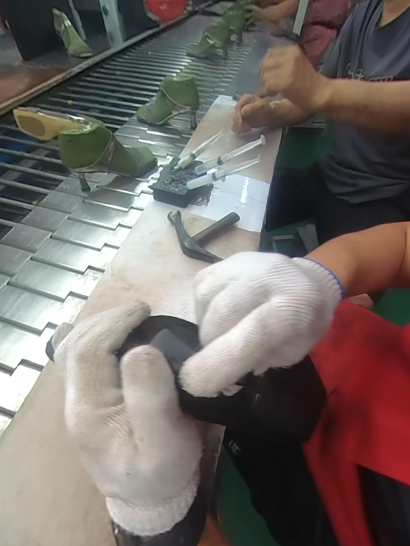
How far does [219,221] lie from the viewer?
0.434m

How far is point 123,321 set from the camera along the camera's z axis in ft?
0.512

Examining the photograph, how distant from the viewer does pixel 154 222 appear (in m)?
0.454

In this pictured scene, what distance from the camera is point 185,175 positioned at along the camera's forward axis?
492mm

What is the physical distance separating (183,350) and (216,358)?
36 mm

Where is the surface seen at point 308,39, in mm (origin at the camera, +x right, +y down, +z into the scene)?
(755, -1708, 1630)

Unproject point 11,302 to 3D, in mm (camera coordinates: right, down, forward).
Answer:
(-353, 54, 408)

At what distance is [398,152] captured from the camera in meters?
0.654

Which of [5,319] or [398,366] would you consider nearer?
[398,366]

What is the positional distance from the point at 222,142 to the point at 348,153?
433 mm

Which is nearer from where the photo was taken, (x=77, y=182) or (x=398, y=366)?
(x=398, y=366)

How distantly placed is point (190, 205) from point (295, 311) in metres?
0.397

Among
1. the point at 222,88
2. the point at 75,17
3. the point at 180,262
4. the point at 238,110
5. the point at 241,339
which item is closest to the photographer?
the point at 241,339

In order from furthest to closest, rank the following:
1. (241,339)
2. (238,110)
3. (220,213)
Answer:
(238,110), (220,213), (241,339)

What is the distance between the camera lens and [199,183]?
44.2 centimetres

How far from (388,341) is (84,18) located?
2.522m

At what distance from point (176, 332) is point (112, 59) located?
1767 millimetres

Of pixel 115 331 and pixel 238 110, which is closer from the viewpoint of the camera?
pixel 115 331

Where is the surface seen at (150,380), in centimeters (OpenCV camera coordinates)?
(-3.1, 6.1, 12.6)

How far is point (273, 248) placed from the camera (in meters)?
1.366

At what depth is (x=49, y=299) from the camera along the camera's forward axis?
41.4cm

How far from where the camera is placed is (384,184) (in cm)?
69.2

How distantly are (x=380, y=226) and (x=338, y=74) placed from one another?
2.432ft
